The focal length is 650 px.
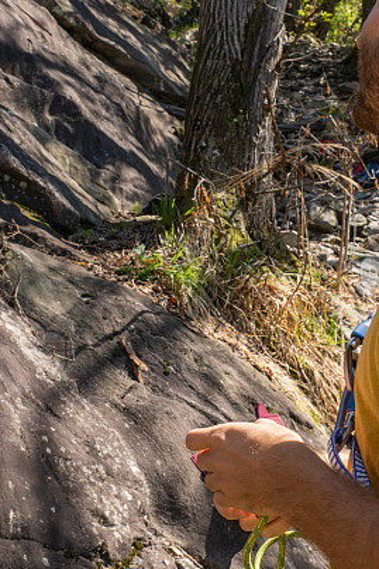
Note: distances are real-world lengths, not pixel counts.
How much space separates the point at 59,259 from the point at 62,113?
219cm

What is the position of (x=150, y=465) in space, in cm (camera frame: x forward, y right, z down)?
(287, -17, 79)

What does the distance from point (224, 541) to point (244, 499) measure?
1656 mm

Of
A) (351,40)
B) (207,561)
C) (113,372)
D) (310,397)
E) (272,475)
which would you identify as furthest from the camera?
(351,40)

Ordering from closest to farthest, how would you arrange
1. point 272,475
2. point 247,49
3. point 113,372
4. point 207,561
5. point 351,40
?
point 272,475 → point 207,561 → point 113,372 → point 247,49 → point 351,40

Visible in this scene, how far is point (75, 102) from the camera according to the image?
583cm

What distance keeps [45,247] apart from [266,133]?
2.32 meters

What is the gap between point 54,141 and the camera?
5.25m

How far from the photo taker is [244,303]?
4.72m

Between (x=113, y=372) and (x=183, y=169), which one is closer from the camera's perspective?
(x=113, y=372)

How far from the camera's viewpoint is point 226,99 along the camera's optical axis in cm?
524

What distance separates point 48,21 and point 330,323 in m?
4.17

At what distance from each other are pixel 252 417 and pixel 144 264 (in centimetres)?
132

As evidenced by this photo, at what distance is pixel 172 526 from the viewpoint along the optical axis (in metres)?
2.72

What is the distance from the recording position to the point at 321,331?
16.0 feet

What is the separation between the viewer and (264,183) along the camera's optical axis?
5283mm

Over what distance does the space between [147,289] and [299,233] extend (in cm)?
162

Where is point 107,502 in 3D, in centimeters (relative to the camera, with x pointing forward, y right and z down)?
(258, -32, 85)

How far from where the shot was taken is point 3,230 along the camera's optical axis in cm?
377

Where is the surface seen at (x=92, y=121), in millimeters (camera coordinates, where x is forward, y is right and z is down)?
(5892, -877, -1474)

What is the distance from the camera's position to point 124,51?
7879 millimetres

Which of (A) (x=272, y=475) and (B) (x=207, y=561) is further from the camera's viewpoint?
(B) (x=207, y=561)

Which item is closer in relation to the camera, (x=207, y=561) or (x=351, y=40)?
(x=207, y=561)
